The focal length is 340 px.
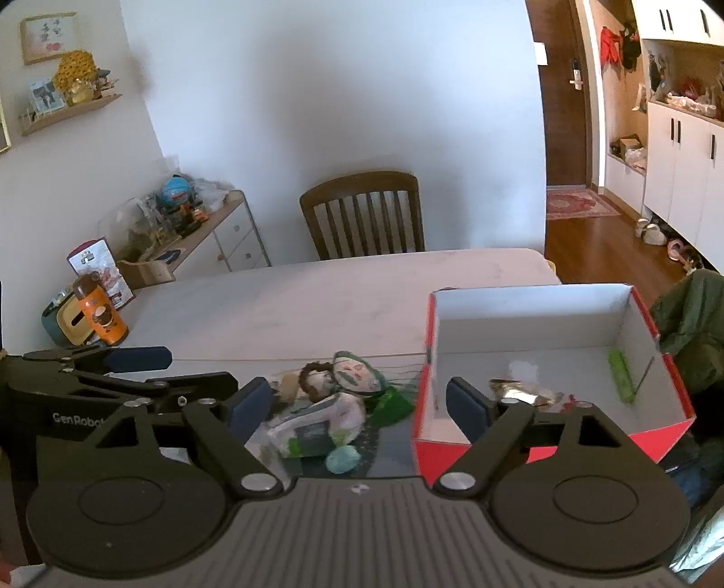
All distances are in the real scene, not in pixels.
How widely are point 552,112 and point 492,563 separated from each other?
2.814m

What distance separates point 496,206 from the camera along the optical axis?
1.172m

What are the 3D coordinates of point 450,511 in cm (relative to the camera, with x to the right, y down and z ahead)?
(1.4, 3.4, 4.9)

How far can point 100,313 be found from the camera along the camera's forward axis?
605 mm

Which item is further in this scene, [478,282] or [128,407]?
[478,282]

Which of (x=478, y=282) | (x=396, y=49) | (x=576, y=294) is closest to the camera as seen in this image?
(x=576, y=294)

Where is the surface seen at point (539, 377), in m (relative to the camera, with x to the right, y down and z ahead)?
(0.219, 0.084, 0.389)

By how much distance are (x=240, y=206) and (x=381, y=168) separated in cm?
54.3

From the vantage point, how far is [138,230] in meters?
0.959

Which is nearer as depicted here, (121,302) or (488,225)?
(121,302)

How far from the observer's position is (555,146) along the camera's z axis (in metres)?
2.108

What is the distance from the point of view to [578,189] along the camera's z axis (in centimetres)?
225.0

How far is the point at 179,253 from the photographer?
967 mm

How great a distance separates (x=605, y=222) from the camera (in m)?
1.839

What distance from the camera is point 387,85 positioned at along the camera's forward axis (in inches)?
37.19

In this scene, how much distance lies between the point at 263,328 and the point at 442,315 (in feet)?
1.053

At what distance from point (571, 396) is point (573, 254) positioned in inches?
63.02

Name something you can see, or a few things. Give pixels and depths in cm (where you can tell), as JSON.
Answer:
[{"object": "worktop", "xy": [316, 294], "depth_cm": 64.3}, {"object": "shiny wrapper", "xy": [520, 393]}, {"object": "green stick", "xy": [620, 375], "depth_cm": 34.2}, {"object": "red box", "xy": [534, 362], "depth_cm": 40.9}, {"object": "wooden chair", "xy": [362, 212], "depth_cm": 119.5}]
